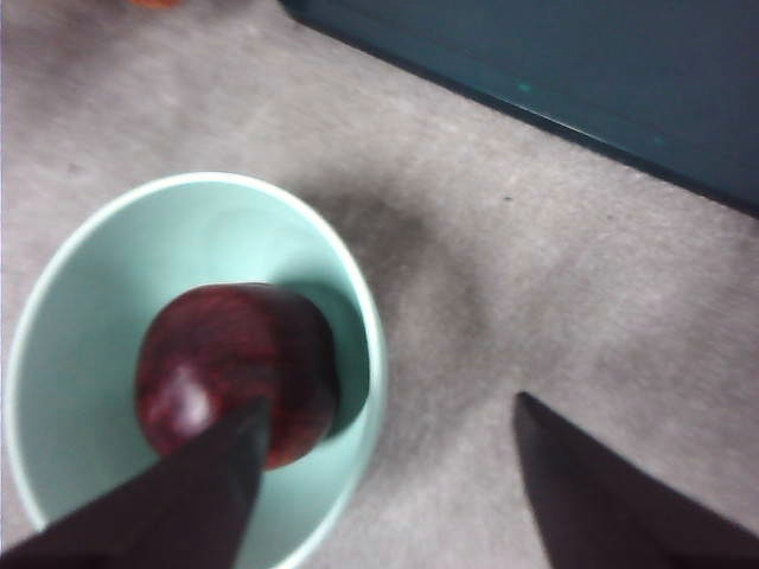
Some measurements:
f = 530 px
Shift the hand to face the apple at (225,344): how much over and up or down, in millimetres? Roughly is fine. Positive means left and down. Answer: (+46, -2)
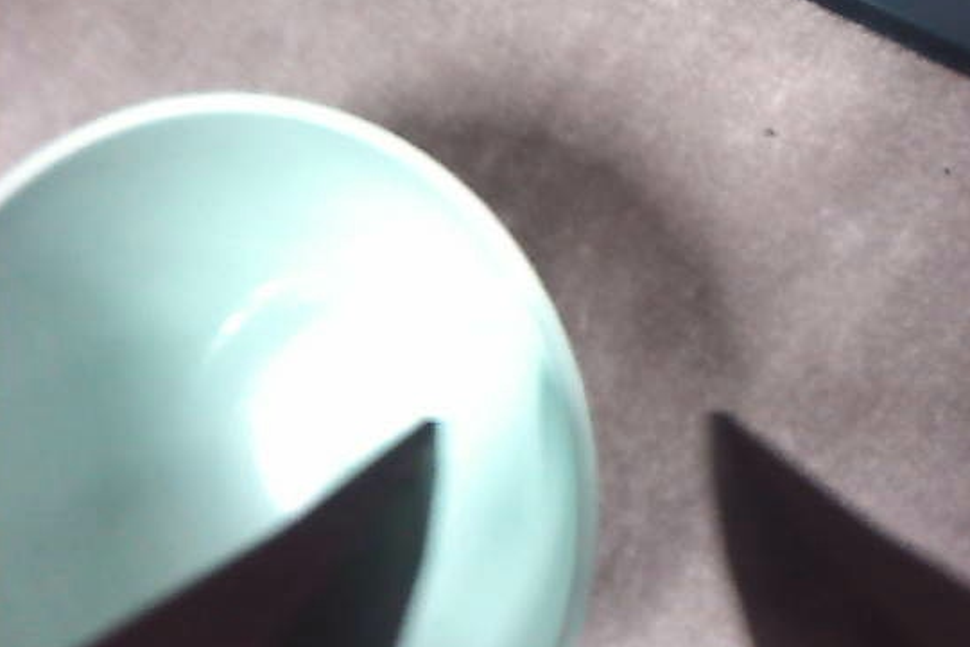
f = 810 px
Shift the hand to face the teal bowl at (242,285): how much over and up or down, in millimetres? Roughly is fine. Positive means left and down. Answer: (+67, -6)
